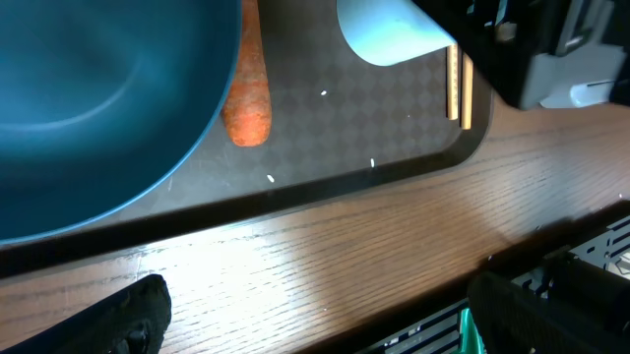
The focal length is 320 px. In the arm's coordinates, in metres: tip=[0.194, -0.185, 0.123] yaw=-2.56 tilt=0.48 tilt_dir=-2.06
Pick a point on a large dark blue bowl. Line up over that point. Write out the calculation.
Large dark blue bowl: pixel (116, 65)
Where the gripper would land: (233, 187)
Gap right in the picture ~ -0.058 m
Gap up in the picture ~ 0.073 m
Picture right, in the arm's axes = (cos(yaw), sin(yaw)) = (cos(-2.56), sin(-2.56)) = (-0.836, -0.549)
Picture up, in the arm's axes = (-sin(yaw), cos(yaw)) = (0.549, -0.836)
Move = gap right * picture right + gap up * picture up = -0.058 * (-0.836, -0.549) + 0.073 * (0.549, -0.836) = (0.089, -0.029) m
Target = tip + move = (0.194, -0.185) + (0.089, -0.029) = (0.283, -0.214) m
Distance to move = sqrt(0.089**2 + (-0.029)**2) = 0.094 m
Lined up already (within 0.02 m)? 0.094 >= 0.02, so no
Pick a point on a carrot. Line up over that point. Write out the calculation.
Carrot: pixel (248, 103)
Where the gripper would land: (233, 187)
Gap right in the picture ~ 0.005 m
Gap up in the picture ~ 0.054 m
Picture right, in the arm's axes = (cos(yaw), sin(yaw)) = (cos(-2.56), sin(-2.56)) = (-0.836, -0.549)
Picture up, in the arm's axes = (-sin(yaw), cos(yaw)) = (0.549, -0.836)
Move = gap right * picture right + gap up * picture up = 0.005 * (-0.836, -0.549) + 0.054 * (0.549, -0.836) = (0.025, -0.048) m
Target = tip + move = (0.194, -0.185) + (0.025, -0.048) = (0.219, -0.233) m
Distance to move = sqrt(0.025**2 + (-0.048)**2) = 0.054 m
Lined up already (within 0.02 m)? 0.054 >= 0.02, so no
